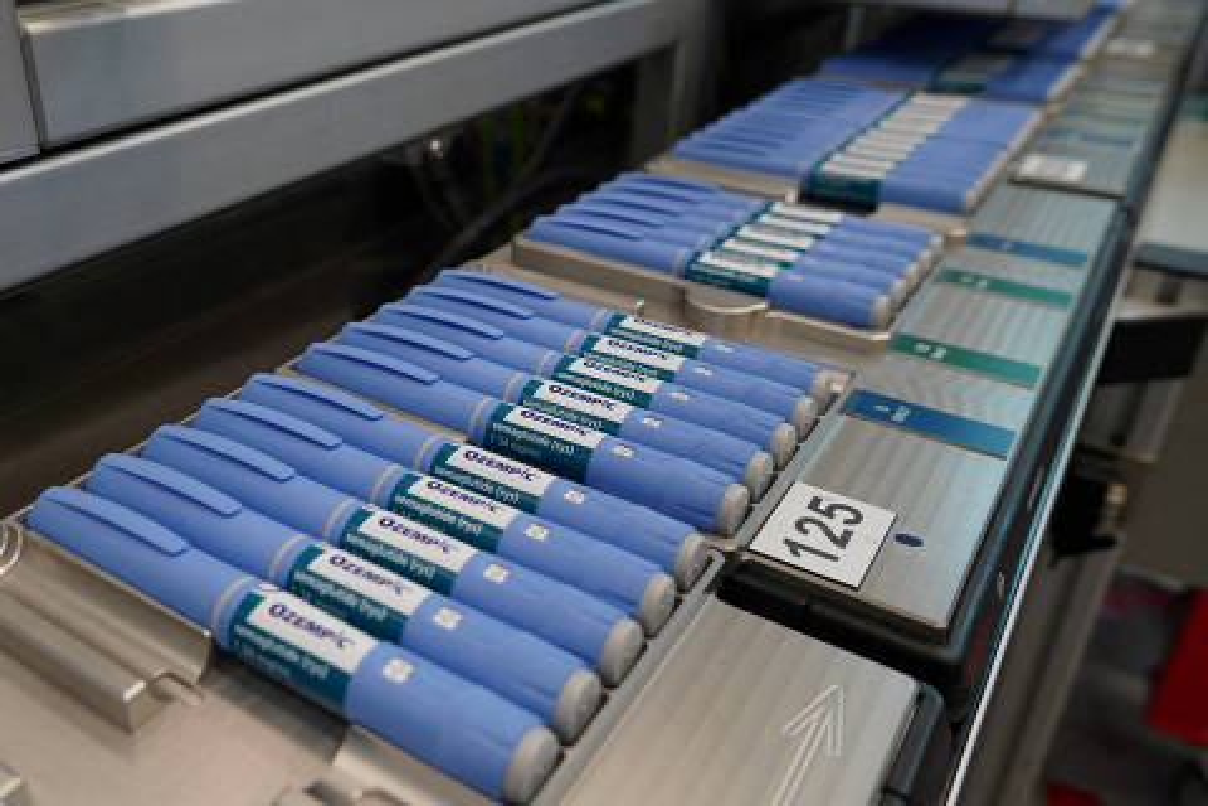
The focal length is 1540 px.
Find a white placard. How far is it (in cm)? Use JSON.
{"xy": [824, 532], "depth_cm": 45.8}
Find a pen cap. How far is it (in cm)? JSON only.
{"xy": [134, 552], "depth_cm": 41.6}
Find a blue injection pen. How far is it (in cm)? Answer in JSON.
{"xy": [358, 590], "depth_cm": 40.4}
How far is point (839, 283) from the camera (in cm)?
57.2
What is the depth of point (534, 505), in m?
0.44
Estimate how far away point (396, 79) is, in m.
0.60
